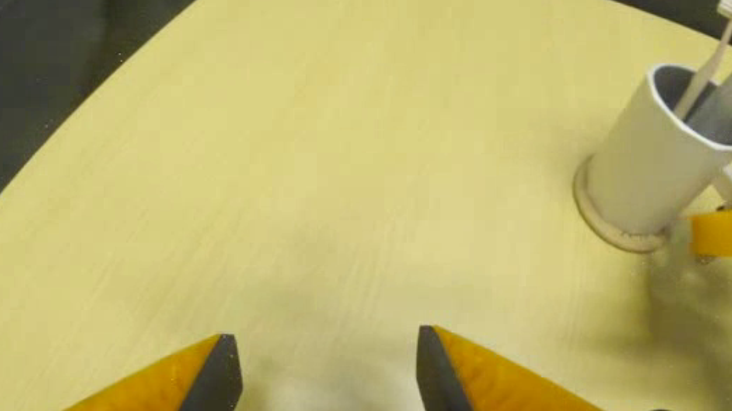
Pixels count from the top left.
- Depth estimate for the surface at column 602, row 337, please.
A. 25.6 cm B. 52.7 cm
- A
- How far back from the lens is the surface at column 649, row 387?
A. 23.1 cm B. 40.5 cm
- A
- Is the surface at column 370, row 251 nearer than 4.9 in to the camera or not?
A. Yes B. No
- B
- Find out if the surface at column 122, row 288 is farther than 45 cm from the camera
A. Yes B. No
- B
